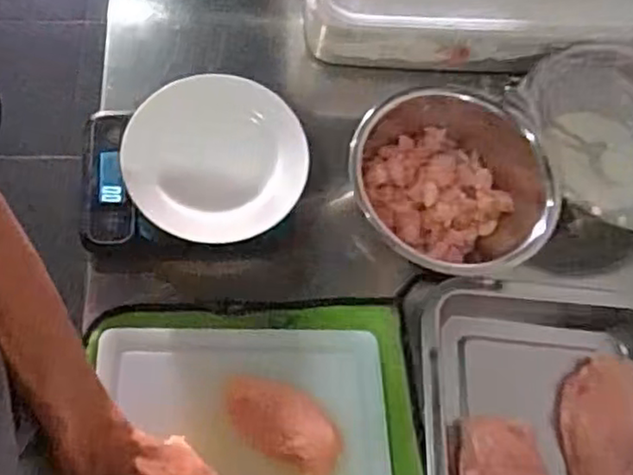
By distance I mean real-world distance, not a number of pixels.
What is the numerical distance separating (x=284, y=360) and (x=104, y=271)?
178mm

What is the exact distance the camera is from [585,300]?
2.060 ft

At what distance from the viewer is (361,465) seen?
1.920 ft

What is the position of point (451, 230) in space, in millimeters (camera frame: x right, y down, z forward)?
(120, -9, 641)

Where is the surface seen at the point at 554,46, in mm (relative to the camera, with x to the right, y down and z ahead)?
(231, -190, 680)

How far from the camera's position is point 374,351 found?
0.603 m

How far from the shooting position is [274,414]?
566 millimetres

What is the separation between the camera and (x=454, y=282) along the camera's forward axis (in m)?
0.611

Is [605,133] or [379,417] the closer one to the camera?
[379,417]

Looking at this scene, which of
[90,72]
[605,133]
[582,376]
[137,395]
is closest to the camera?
[137,395]

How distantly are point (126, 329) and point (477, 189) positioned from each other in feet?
1.142

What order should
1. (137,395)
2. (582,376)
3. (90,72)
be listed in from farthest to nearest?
(90,72), (582,376), (137,395)

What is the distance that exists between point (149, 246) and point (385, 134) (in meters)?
0.250

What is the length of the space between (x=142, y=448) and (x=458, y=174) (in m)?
0.374

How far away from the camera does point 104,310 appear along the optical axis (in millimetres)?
584

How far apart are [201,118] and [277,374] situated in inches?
9.43

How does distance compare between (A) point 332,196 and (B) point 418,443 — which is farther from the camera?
(A) point 332,196

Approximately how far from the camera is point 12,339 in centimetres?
43.0

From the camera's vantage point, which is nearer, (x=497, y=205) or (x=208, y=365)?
(x=208, y=365)

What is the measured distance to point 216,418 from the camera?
562 millimetres

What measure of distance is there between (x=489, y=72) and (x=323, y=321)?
32.7 centimetres

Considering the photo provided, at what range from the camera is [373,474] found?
58.4 centimetres

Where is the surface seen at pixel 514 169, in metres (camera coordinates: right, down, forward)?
(0.185, -0.067, 0.668)
